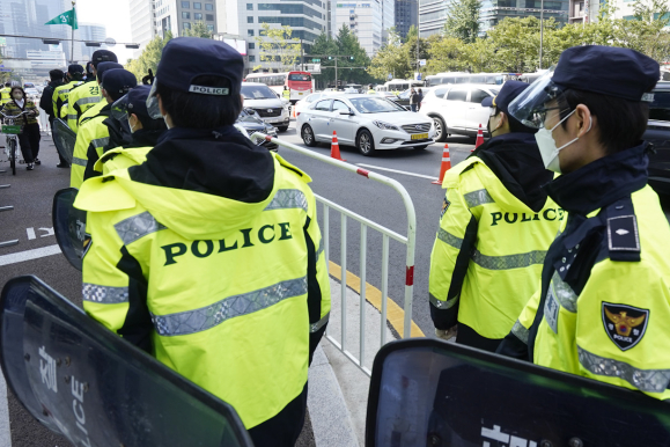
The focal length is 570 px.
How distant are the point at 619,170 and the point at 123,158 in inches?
80.9

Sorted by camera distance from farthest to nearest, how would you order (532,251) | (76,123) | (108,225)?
(76,123) > (532,251) > (108,225)

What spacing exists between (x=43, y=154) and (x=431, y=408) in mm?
14743

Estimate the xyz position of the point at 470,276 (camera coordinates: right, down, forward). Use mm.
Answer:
(622, 242, 2608)

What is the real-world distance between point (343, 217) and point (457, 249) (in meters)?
1.12

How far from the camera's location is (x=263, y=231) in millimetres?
1655

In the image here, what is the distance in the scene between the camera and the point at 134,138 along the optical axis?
3.58 m

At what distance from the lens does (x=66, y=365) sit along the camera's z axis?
1.38m

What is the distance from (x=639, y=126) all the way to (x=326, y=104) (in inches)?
591

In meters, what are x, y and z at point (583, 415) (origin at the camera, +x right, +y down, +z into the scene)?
(0.47, 0.36, 1.07)

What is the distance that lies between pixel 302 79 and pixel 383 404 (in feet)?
146

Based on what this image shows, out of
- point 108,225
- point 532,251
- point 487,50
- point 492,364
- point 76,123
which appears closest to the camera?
point 492,364

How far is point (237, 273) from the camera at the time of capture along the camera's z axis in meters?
1.59

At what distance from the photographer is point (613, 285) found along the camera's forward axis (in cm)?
116

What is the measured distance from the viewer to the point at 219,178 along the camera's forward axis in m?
1.46

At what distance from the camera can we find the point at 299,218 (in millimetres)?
1758

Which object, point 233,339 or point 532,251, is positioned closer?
point 233,339

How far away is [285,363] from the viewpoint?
1736 millimetres

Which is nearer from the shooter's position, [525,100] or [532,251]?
[525,100]

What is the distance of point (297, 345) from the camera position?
1795mm

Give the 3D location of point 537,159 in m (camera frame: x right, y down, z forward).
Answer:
(0.88, -0.28, 2.47)

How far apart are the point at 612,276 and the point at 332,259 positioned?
16.6ft
